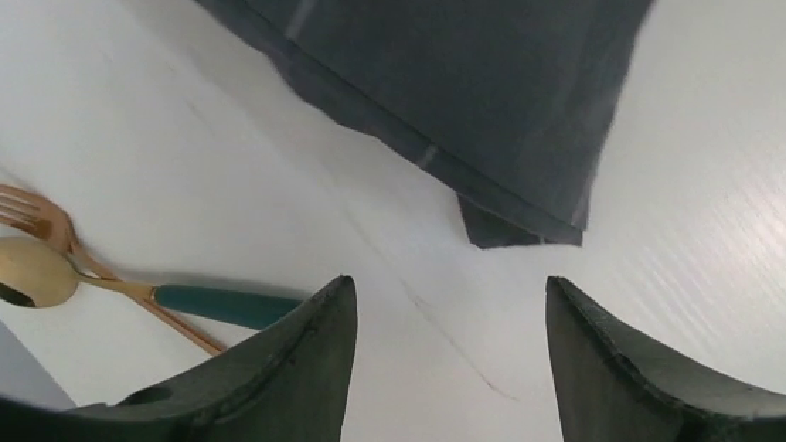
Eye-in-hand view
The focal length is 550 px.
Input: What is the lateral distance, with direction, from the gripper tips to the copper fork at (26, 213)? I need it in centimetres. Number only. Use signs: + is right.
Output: -21
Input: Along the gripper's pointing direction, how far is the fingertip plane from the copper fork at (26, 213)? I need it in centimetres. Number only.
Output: 10
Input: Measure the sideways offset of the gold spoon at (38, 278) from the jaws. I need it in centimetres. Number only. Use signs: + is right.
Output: -20
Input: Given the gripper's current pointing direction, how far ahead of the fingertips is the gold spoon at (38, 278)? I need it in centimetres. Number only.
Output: 7
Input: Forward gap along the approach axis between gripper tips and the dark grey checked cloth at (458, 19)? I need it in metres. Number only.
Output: 0.05
